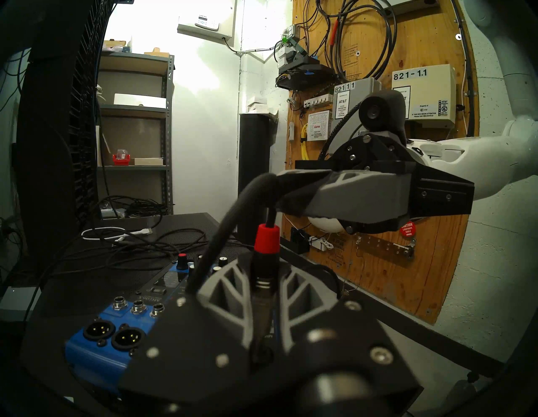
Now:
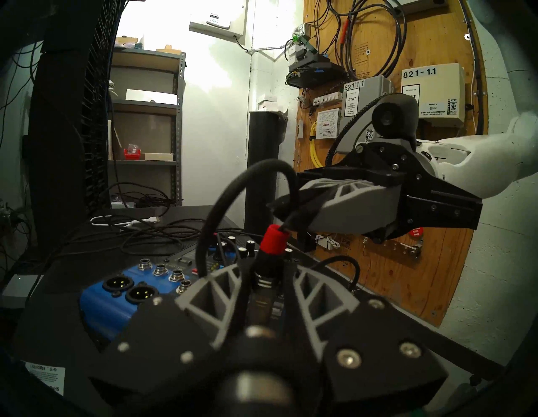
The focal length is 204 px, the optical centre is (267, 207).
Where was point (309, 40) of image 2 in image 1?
[298, 42]
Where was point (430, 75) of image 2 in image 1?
[420, 77]
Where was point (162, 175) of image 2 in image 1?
[152, 180]
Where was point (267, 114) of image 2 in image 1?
[258, 116]
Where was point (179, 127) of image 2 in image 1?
[169, 131]
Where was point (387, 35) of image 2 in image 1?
[377, 36]
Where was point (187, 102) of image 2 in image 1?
[176, 105]
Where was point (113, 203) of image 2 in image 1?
[103, 211]
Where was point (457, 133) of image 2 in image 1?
[447, 134]
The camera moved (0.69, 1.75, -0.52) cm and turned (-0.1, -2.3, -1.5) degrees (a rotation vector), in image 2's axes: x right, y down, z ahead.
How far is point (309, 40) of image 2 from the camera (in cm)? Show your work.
Match in image 1: (298, 42)
Lens distortion: too large to triangulate
Estimated depth: about 136.6 cm
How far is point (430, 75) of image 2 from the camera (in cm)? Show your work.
Match in image 1: (420, 77)
Lens distortion: too large to triangulate
Estimated depth: about 65.0 cm
